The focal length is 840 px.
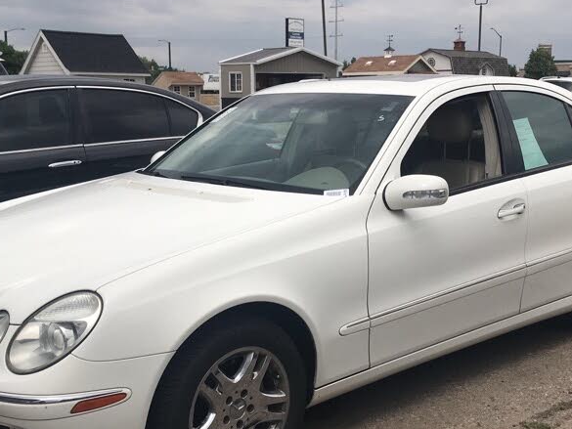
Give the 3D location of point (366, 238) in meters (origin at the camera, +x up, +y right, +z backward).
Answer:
(-0.11, 0.34, -3.59)

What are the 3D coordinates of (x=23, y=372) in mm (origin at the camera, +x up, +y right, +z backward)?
(-535, -885, -2798)

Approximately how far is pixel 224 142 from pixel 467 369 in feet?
6.12

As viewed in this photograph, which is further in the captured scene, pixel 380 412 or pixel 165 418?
pixel 380 412

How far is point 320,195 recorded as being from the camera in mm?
3673

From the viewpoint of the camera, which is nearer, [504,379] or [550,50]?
[504,379]

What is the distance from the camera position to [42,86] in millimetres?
6411

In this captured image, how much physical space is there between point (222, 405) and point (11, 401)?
77cm

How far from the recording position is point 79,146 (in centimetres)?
648

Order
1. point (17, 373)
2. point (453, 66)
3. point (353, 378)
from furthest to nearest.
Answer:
point (453, 66)
point (353, 378)
point (17, 373)

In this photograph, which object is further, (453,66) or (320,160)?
(453,66)

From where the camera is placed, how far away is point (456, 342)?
4083mm

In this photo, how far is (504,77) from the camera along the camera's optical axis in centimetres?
470

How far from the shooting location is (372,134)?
4.03 metres

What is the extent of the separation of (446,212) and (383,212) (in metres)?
0.41

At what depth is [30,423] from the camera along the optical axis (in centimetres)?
277

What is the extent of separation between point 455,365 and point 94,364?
255 cm

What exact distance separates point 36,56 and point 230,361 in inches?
1973

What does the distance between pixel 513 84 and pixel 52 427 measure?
10.6 feet

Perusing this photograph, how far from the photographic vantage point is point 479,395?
4298 mm

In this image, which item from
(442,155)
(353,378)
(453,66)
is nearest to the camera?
(353,378)

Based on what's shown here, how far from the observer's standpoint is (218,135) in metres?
4.69

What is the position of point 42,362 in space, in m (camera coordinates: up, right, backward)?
(-0.50, -0.82, -2.81)
